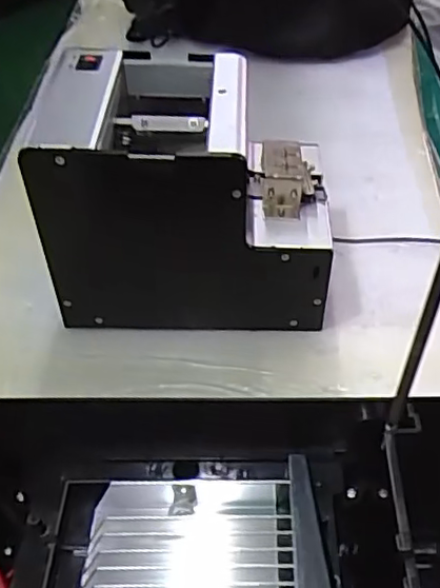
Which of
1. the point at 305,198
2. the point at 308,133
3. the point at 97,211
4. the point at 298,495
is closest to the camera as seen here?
the point at 298,495

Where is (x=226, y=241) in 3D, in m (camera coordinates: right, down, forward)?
(0.005, -0.032, 0.397)

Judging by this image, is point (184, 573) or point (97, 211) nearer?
point (184, 573)

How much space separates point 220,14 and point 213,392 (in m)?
0.497

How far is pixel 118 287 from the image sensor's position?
0.428 m

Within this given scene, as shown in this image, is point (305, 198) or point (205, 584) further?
point (305, 198)

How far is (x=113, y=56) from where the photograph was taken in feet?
1.425

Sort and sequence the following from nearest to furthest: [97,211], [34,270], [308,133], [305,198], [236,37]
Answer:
[97,211], [305,198], [34,270], [308,133], [236,37]

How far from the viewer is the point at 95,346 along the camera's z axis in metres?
0.444

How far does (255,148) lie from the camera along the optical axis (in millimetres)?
483

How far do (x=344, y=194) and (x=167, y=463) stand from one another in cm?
36.1

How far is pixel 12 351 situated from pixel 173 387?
0.383 feet

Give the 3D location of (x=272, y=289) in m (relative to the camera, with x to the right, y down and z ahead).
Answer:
(0.035, -0.003, 0.421)

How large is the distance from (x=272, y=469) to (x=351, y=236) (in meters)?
0.299

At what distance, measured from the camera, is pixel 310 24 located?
0.727 m

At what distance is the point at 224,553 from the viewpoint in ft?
0.769

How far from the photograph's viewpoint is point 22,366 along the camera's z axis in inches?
17.09

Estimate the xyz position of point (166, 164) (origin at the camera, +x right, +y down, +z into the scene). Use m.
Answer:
(-0.029, -0.070, 0.359)

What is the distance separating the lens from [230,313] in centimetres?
44.0

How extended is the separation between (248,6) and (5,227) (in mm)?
380

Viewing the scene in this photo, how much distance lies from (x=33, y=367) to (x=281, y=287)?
6.86 inches

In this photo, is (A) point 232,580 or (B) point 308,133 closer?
(A) point 232,580

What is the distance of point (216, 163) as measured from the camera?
1.168 ft
